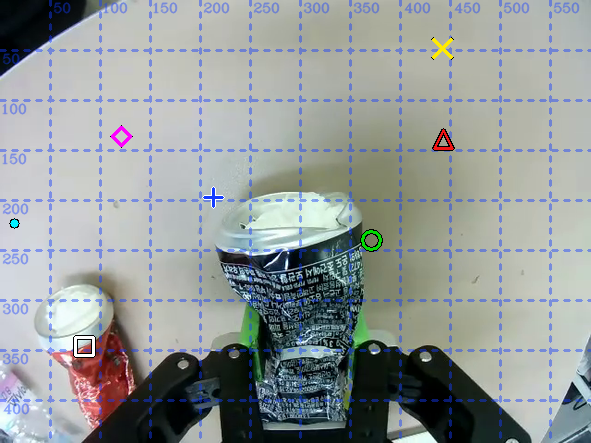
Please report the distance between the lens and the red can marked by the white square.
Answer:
~133 millimeters
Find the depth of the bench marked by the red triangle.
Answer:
~141 millimeters
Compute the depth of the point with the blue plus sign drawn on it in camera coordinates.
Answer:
~154 millimeters
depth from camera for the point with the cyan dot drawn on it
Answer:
~161 millimeters
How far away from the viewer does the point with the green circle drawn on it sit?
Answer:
~160 millimeters
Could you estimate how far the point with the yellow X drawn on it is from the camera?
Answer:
~126 millimeters
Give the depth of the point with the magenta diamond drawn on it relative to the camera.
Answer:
~143 millimeters
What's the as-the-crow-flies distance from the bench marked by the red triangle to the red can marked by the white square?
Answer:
~198 millimeters
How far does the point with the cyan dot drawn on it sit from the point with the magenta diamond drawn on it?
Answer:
~106 millimeters
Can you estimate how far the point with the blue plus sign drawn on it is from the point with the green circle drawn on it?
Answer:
~79 millimeters
